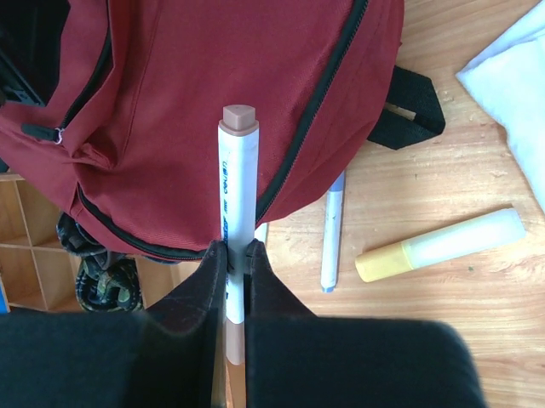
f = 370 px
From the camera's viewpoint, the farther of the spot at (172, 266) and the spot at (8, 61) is the spot at (172, 266).
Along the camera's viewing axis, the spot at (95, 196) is 10.6 in out.
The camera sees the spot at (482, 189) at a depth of 10.5 in.
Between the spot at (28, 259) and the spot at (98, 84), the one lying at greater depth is the spot at (28, 259).
